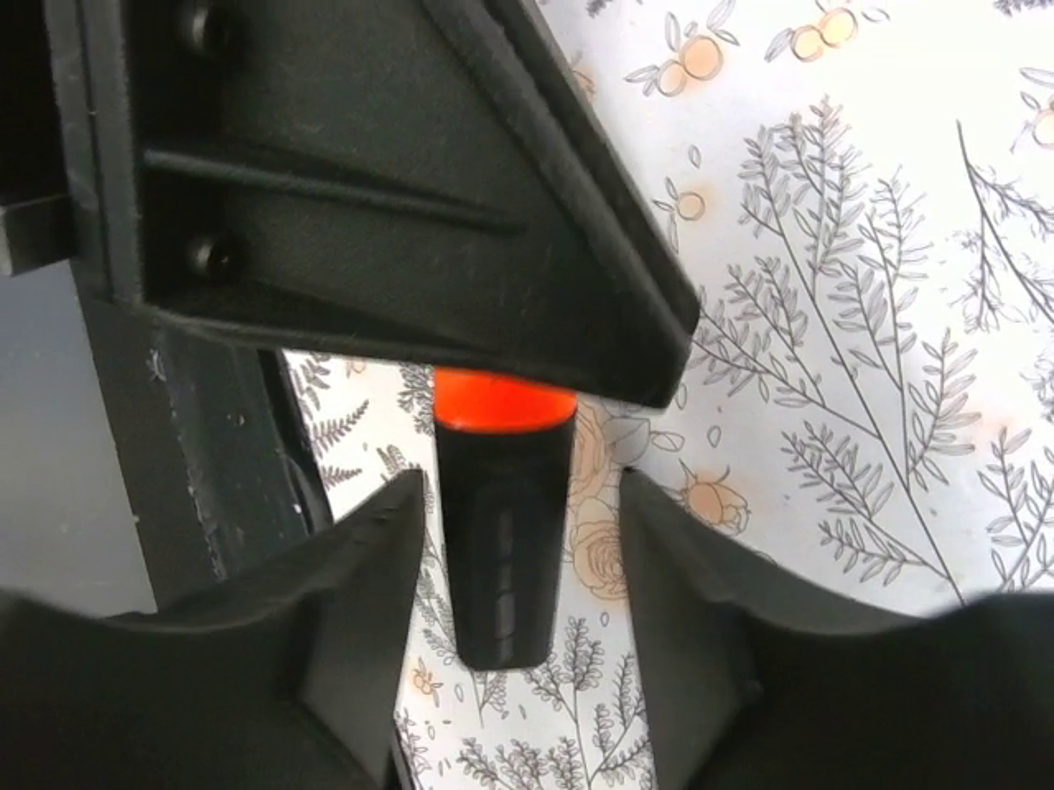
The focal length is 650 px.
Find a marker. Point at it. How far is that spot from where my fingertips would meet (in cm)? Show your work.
Where the fingertips would meet: at (521, 485), depth ≈ 14.9 cm
Marker: at (503, 428), depth ≈ 11.7 cm
Ahead = object depth − fingertip depth = 11.7 − 14.9 = -3.2 cm
Right of the fingertips ≈ -0.3 cm
Down from the fingertips ≈ -1.4 cm
Straight-line distance = √(ahead² + right² + down²) = √((-3.2)² + (-0.3)² + (-1.4)²) = 3.5 cm
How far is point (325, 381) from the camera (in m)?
0.27
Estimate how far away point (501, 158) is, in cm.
8.6
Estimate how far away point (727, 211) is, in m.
0.19
